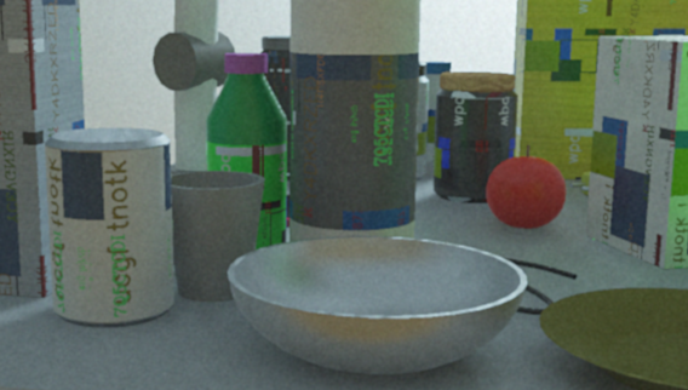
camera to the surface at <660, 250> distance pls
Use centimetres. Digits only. 70.6
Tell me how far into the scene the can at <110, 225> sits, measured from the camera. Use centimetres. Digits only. 54.1
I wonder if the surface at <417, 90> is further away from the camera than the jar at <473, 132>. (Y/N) N.
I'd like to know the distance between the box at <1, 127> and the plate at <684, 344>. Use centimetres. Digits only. 42.3
